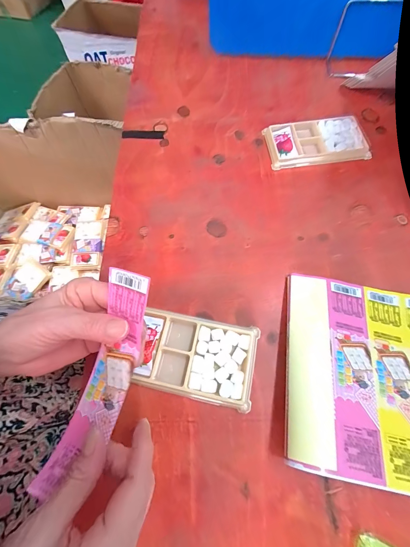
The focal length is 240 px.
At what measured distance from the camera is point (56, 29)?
106.9 centimetres

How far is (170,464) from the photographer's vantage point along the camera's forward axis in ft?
0.72

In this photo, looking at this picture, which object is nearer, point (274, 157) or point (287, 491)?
point (287, 491)

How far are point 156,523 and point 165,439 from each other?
0.06 meters

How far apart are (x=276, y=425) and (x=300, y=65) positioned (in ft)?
1.83

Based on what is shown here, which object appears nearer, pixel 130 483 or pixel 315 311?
pixel 130 483

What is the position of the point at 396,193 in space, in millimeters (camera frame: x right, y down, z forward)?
(262, -109, 331)

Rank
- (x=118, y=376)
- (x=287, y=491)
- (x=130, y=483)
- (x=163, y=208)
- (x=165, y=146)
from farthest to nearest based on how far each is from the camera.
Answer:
(x=165, y=146) → (x=163, y=208) → (x=287, y=491) → (x=118, y=376) → (x=130, y=483)

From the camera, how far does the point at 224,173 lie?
34.8 cm

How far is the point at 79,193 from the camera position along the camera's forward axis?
2.318 feet

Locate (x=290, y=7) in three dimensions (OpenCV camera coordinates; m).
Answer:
(0.162, -0.505, 0.460)

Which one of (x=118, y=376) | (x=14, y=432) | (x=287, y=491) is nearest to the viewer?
(x=118, y=376)

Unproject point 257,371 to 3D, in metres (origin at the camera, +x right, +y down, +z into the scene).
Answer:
(0.053, 0.099, 0.246)

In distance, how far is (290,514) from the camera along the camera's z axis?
0.20 metres

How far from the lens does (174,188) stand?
1.139ft

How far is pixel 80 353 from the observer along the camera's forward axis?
21.4 centimetres

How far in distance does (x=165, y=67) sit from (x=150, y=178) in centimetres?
28.4

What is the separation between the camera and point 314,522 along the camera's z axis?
7.84 inches

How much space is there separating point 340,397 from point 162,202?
0.30 meters

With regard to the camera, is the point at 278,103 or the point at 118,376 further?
the point at 278,103

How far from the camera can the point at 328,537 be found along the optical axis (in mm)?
195

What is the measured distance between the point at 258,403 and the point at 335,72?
542mm

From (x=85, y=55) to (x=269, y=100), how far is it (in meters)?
1.25
